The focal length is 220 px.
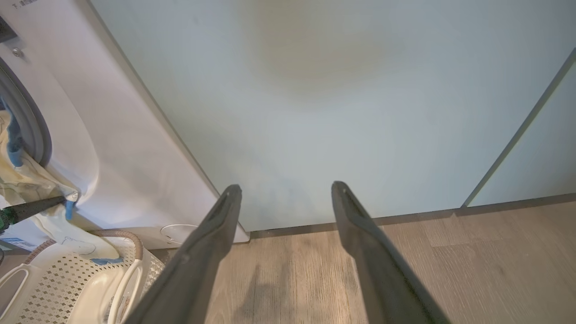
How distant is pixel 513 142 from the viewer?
0.29m

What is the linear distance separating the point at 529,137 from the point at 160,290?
43.3cm

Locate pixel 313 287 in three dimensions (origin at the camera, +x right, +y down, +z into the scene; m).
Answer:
(0.051, 0.254, 0.442)

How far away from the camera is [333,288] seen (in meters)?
0.44

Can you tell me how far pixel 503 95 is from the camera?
0.756 ft

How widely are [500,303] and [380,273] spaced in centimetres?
52.2

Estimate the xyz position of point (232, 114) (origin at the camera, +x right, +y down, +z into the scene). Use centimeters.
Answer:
(-5.8, -5.1, 23.1)

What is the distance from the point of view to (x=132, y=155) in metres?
0.27

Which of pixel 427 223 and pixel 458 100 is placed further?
pixel 427 223

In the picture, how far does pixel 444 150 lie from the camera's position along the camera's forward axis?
291 millimetres

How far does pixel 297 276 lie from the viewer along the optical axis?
46.0cm

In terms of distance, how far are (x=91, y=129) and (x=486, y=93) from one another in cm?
43.5

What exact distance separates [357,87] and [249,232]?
383 millimetres

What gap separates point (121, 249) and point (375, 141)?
539mm

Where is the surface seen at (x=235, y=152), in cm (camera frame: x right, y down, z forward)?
(-6.6, -1.2, 27.5)

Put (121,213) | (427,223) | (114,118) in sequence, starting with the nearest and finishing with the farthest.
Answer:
(114,118)
(121,213)
(427,223)

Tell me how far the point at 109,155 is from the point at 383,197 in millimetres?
409

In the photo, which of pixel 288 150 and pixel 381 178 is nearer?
pixel 288 150

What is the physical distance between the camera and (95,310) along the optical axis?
1.508ft

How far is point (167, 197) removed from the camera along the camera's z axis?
0.34 m

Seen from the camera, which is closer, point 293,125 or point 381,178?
point 293,125

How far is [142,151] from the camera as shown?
26.6 centimetres

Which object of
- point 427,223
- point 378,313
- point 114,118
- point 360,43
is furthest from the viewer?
point 427,223
